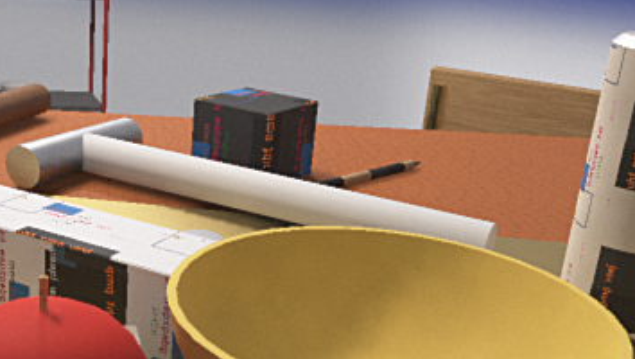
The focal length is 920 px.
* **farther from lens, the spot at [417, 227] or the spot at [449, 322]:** the spot at [417, 227]
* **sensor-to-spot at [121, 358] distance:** 10 inches
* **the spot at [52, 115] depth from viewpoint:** 30 inches
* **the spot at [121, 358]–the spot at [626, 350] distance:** 6 inches
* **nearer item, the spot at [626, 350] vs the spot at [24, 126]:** the spot at [626, 350]
